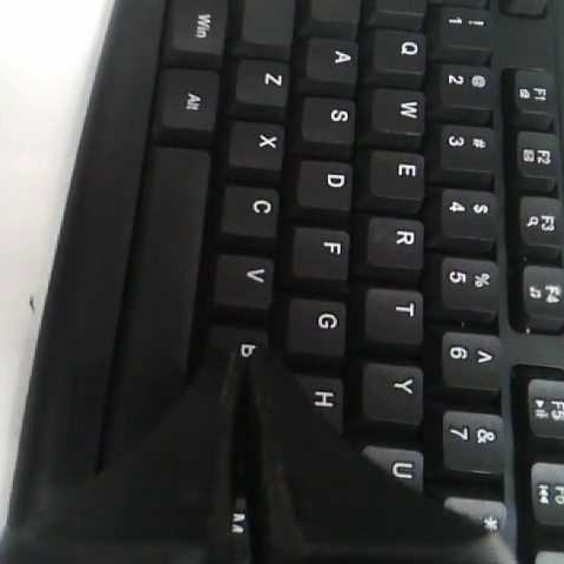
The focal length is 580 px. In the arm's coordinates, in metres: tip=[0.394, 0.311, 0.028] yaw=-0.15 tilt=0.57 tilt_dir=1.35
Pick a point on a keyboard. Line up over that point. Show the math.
Keyboard: at (349, 187)
Where the gripper would land: (236, 415)
Gap right in the picture ≈ 0.030 m
Gap up in the picture ≈ 0.059 m
Picture right, in the arm's axes = (cos(yaw), sin(yaw)) = (cos(-0.15), sin(-0.15)) = (0.989, -0.149)
Picture up, in the arm's axes = (-sin(yaw), cos(yaw)) = (0.149, 0.989)
Move = gap right × picture right + gap up × picture up = 0.030 × (0.989, -0.149) + 0.059 × (0.149, 0.989) = (0.038, 0.054) m
Goal = tip + move = (0.394, 0.311) + (0.038, 0.054) = (0.432, 0.365) m
Distance to move = √(0.038² + 0.054²) = 0.066 m
Lined up already (within 0.02 m)? 0.066 ≥ 0.02, so no
